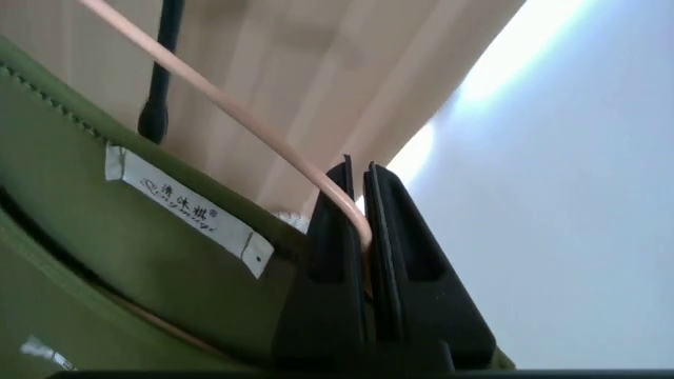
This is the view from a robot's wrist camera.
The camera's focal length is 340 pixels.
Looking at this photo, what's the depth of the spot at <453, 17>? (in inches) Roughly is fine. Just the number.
29

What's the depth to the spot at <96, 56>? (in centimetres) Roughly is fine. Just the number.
55

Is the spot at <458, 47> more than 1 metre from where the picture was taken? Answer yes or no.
No.

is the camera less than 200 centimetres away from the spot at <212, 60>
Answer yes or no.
Yes.

